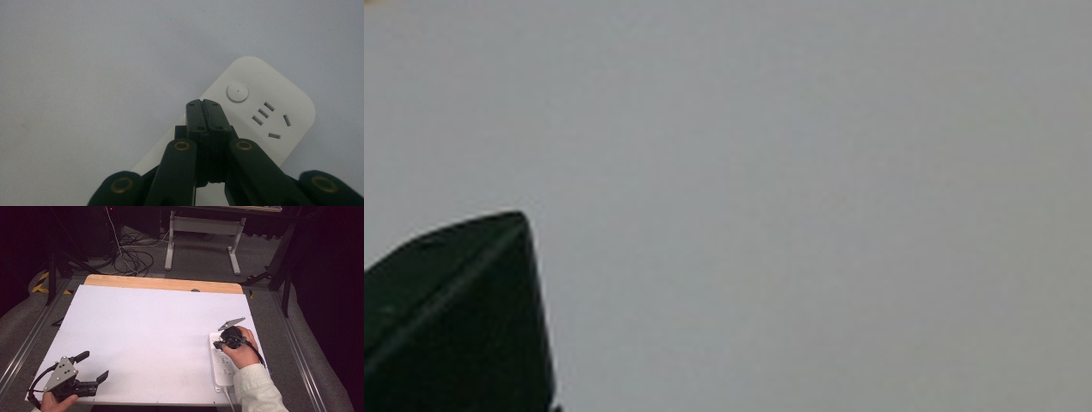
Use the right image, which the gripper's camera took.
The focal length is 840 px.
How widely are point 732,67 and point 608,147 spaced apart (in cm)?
7.1

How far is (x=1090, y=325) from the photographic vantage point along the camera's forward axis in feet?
0.695

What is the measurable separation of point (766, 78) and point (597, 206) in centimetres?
9.7

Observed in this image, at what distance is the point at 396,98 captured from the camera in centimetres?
37.1

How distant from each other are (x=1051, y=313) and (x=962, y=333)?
2.6 centimetres

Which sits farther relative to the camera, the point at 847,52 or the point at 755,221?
the point at 847,52

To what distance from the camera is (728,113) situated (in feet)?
1.076

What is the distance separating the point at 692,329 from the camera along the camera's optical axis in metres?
0.235

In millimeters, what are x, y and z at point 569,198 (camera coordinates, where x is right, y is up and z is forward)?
(-52, 2, 295)

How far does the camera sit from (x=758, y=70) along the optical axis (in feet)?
1.160

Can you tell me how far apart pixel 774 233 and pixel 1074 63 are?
0.154 metres

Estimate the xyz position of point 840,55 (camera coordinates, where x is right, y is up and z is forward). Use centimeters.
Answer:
(4.8, 6.3, 35.6)

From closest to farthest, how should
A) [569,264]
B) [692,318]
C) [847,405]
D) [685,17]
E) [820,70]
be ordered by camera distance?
[847,405], [692,318], [569,264], [820,70], [685,17]

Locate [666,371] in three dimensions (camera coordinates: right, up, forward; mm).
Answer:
(-16, -44, 223)

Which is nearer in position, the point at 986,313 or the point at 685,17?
the point at 986,313

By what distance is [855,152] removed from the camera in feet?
0.969

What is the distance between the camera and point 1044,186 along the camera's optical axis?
0.866ft

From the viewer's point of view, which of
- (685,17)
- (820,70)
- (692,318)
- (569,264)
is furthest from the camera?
(685,17)

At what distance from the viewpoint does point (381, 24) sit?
43.3 centimetres

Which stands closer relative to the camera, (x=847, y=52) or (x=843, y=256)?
(x=843, y=256)

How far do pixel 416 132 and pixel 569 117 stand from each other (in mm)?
58

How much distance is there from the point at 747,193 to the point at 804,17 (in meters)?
0.137

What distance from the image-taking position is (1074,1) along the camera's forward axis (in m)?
0.370
